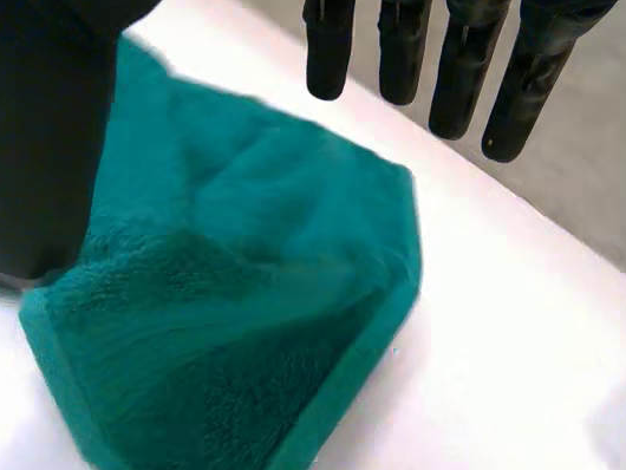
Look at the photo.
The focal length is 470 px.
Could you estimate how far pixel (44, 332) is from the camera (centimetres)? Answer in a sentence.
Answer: Along the camera's viewing axis, pixel (44, 332) is 17.1 cm out.
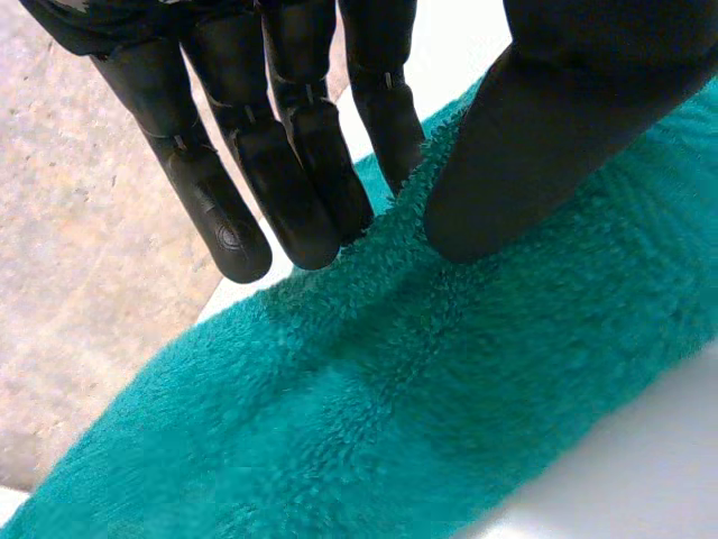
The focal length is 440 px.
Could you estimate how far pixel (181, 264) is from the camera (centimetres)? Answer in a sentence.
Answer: Along the camera's viewing axis, pixel (181, 264) is 50.0 cm out.
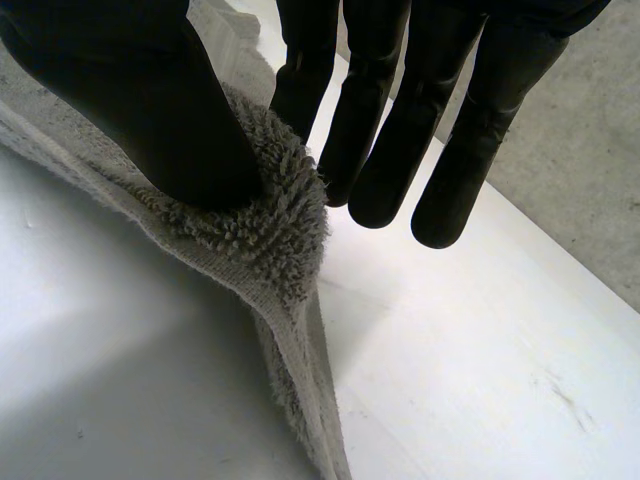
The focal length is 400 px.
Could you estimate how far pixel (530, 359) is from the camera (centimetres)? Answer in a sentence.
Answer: Along the camera's viewing axis, pixel (530, 359) is 29.8 cm out.
